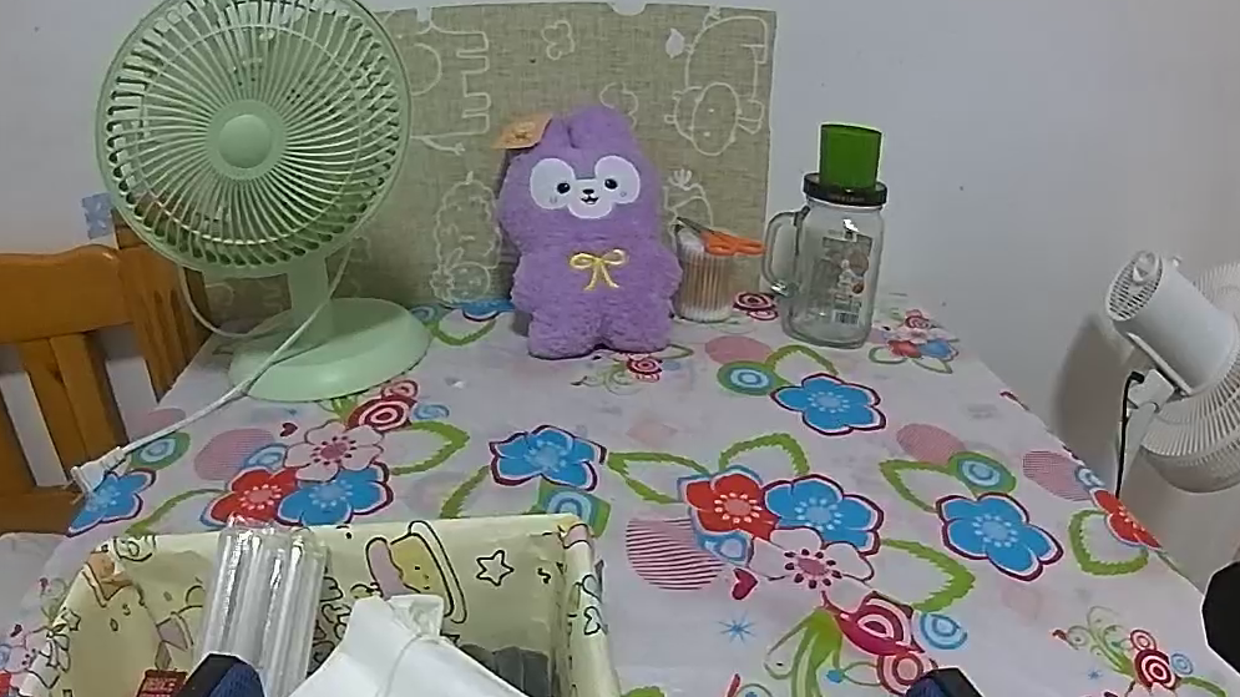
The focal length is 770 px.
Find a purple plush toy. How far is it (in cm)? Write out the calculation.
Pixel: (580, 200)
Edge pixels: (517, 248), (659, 221)
Size in pixels = sqrt((659 - 517)^2 + (248 - 221)^2) = 145 px
Actual size ≈ 12.1 cm
Depth = focal length * actual size / size in pixels = 770 * 12.1 / 145 = 64.3 cm
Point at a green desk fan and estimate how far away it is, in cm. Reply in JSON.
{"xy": [254, 110], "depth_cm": 41.9}
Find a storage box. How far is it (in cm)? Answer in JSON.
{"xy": [517, 582], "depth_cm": 28.9}
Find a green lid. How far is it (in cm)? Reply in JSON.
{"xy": [850, 149], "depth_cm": 56.4}
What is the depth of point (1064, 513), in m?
0.431
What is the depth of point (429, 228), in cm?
70.6
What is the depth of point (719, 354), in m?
0.626
